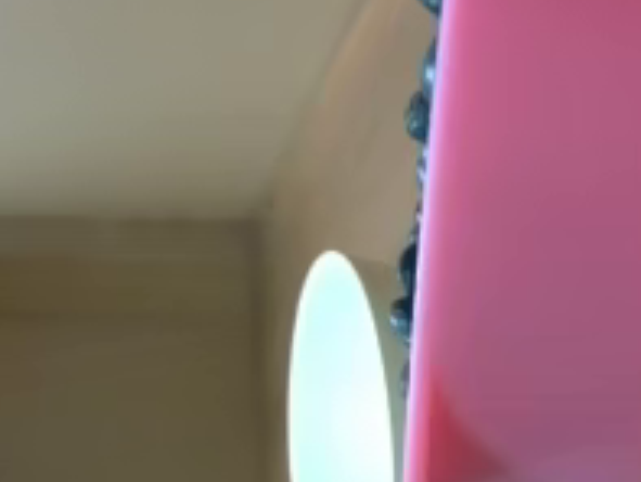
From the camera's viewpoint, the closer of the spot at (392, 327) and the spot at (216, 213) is the spot at (392, 327).
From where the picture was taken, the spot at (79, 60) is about 842 mm away.
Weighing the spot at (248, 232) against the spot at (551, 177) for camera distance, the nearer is the spot at (551, 177).
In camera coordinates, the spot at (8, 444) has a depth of 1135 mm.
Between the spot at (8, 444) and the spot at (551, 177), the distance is 1117 mm.
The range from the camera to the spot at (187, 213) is 1204 mm.
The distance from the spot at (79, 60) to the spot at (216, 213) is 389 mm.
